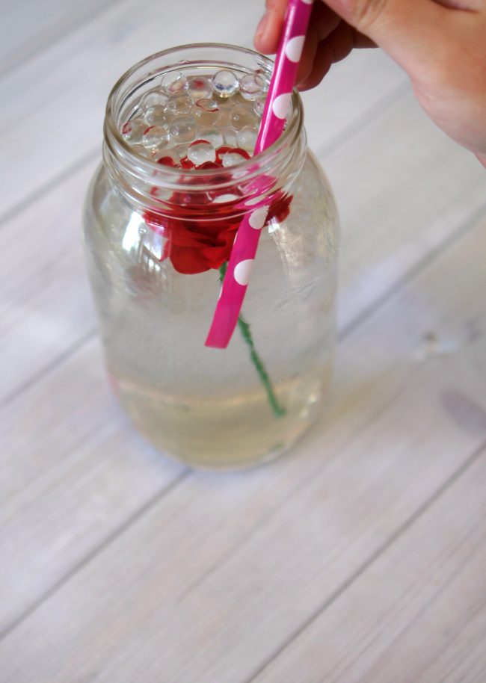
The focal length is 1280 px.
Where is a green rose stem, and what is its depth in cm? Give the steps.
Pixel: (256, 357)
Edge pixels: (220, 266), (280, 417)
Span in the image = sqrt((280 - 220)**2 + (417 - 266)**2) = 162 px
Physical span ~ 6.3 cm
Depth = focal length * physical span / span in the image = 1280 * 6.3 / 162 = 49.8 cm
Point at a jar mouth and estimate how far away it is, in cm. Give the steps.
Pixel: (183, 63)
Edge pixels: (107, 107), (301, 125)
Span in the image = sqrt((301 - 107)**2 + (125 - 107)**2) = 195 px
Physical span ~ 6.9 cm
Depth = focal length * physical span / span in the image = 1280 * 6.9 / 195 = 45.3 cm
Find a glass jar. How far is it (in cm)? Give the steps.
Pixel: (185, 298)
Edge pixels: (179, 47), (236, 465)
Span in the image = sqrt((236 - 179)**2 + (465 - 47)**2) = 422 px
Physical span ~ 15.8 cm
Depth = focal length * physical span / span in the image = 1280 * 15.8 / 422 = 47.9 cm
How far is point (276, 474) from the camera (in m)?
0.541
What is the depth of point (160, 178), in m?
0.428
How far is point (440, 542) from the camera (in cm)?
52.3
